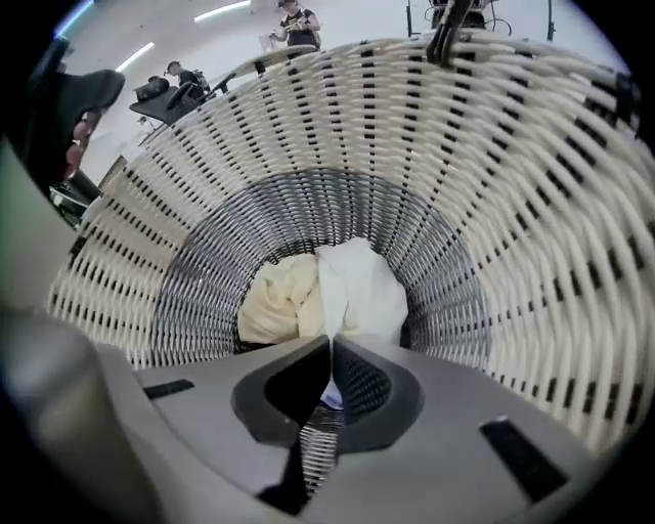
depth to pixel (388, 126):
11.4 centimetres
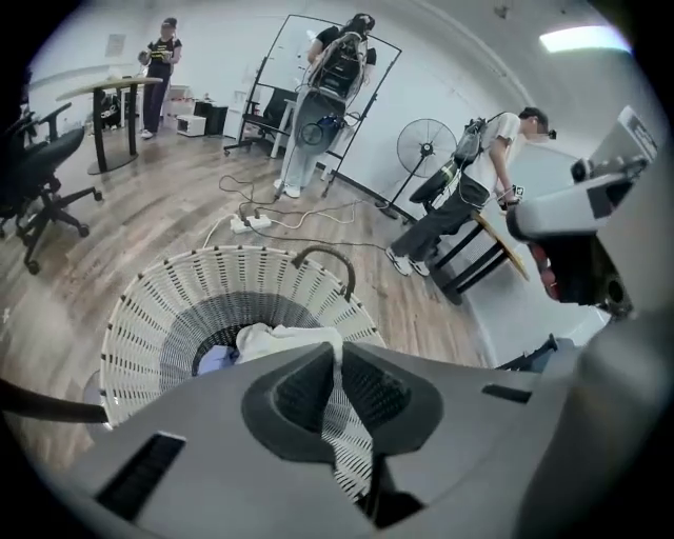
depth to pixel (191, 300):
24.6 centimetres
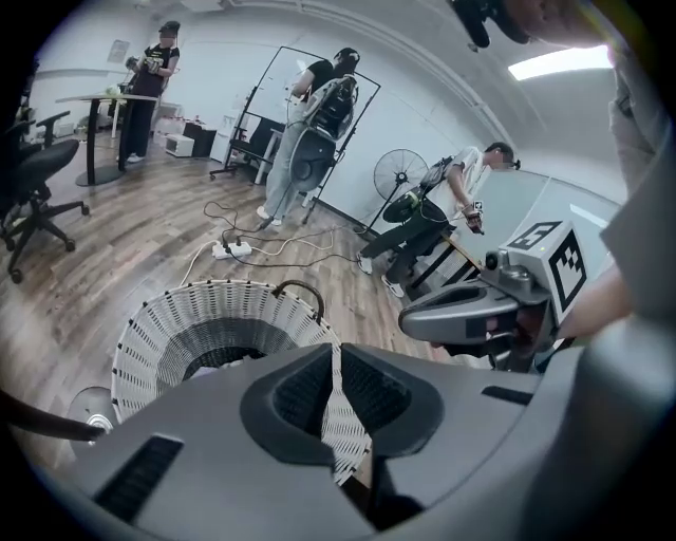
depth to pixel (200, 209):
96.5 centimetres
